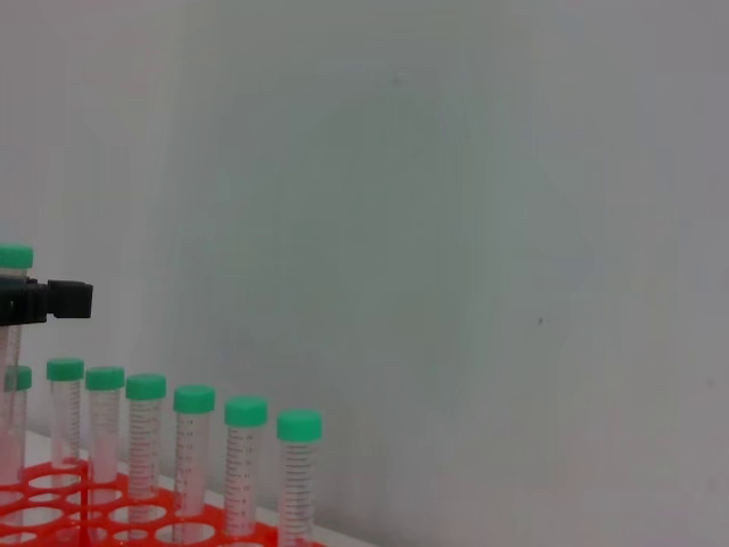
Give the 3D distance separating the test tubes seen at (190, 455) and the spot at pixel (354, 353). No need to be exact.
15 cm.

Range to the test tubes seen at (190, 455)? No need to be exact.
34 cm.

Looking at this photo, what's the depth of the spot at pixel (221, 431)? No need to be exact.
51 cm.

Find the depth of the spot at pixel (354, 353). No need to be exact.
46 cm.

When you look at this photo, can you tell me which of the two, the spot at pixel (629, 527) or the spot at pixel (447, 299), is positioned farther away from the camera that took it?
The spot at pixel (447, 299).

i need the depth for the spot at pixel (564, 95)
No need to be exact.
40 cm.

